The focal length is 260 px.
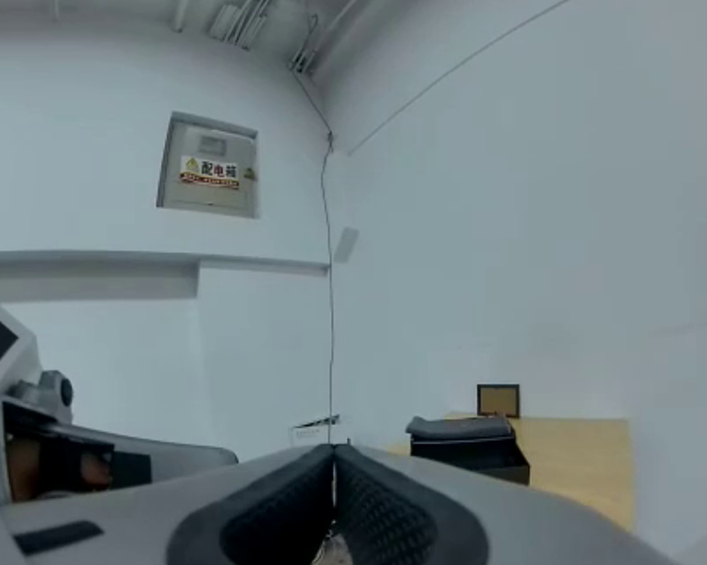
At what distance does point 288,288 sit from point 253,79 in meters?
1.333

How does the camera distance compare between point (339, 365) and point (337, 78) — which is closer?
point (339, 365)

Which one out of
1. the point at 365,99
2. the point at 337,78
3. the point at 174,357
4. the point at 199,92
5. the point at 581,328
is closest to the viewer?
the point at 581,328

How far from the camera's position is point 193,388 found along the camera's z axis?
943mm

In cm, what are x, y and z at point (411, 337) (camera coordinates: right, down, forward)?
(25.0, 23.3, 110.6)

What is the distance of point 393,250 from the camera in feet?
3.996

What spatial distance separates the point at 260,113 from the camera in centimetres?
136.3

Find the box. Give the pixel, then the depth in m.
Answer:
[471, 448], 0.506 m

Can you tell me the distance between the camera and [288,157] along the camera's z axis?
1.399 m

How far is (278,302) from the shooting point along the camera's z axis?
3.947ft

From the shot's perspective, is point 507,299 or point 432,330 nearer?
point 507,299

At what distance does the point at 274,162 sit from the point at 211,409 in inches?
48.77

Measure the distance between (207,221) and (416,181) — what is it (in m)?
0.917

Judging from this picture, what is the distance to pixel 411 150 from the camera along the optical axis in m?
1.167

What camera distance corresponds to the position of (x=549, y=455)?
1.516ft

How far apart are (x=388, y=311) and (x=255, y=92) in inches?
58.67

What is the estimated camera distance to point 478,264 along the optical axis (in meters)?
0.917

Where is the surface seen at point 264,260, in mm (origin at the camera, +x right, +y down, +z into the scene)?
(-406, -106, 1172)
